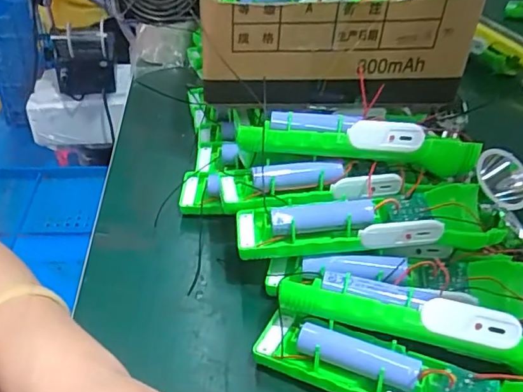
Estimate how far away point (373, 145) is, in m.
0.36
